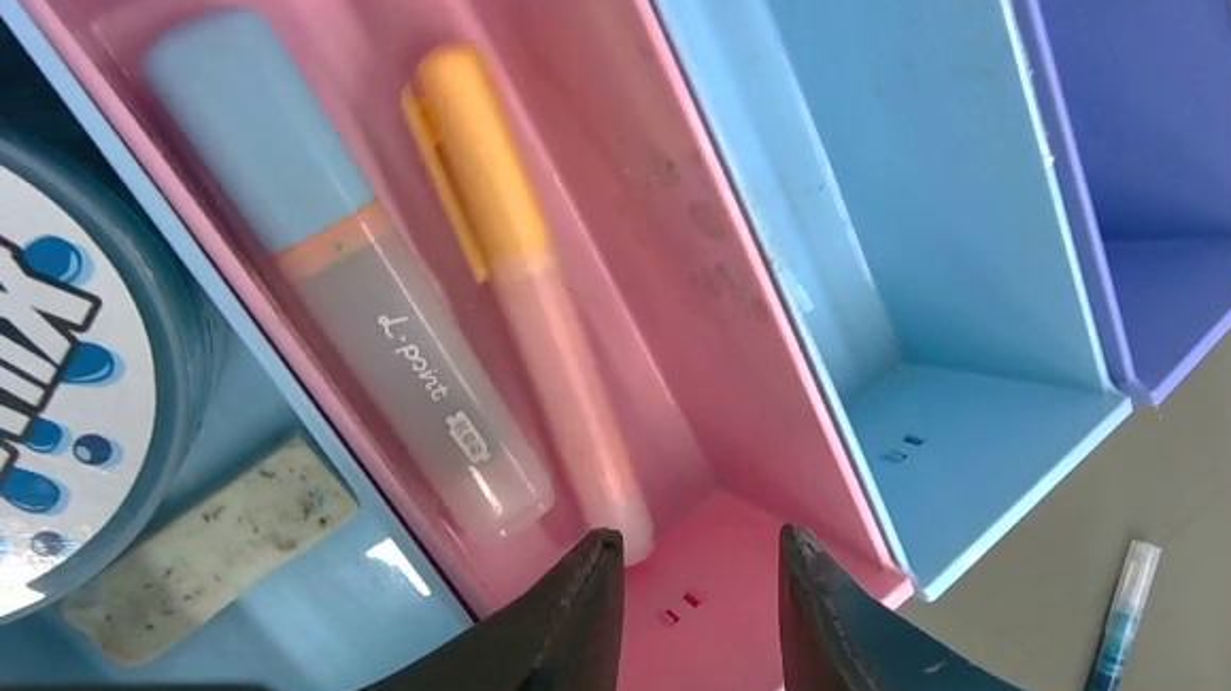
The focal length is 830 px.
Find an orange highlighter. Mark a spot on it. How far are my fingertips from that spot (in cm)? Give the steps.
Where the fingertips would meet: pixel (696, 546), depth ≈ 14.9 cm
Orange highlighter: pixel (456, 118), depth ≈ 16.0 cm
Ahead = object depth - fingertip depth = 16.0 - 14.9 = 1.1 cm
Right of the fingertips ≈ -4.7 cm
Down from the fingertips ≈ -8.2 cm
Total distance = sqrt(ahead^2 + right^2 + down^2) = sqrt(1.1^2 + (-4.7)^2 + (-8.2)^2) = 9.5 cm
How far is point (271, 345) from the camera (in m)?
0.111
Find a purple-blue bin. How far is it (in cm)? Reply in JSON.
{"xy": [1136, 32], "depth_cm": 22.0}
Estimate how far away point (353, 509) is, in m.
0.174
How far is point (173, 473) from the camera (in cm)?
11.0
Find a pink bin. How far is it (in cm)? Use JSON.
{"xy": [730, 432], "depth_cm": 20.4}
